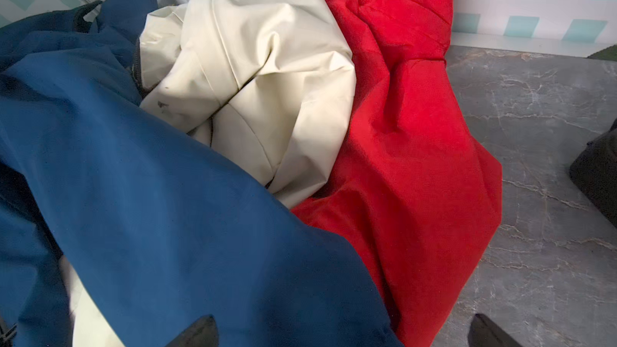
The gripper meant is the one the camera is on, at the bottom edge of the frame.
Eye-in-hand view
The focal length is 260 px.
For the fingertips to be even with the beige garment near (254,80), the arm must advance 17.0 cm.
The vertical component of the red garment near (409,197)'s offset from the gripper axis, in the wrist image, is 0.9 cm up.
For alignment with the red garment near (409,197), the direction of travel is right.
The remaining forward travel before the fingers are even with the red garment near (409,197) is 8.5 cm.
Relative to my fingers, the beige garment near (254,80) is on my left.
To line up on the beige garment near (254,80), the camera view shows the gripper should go up.
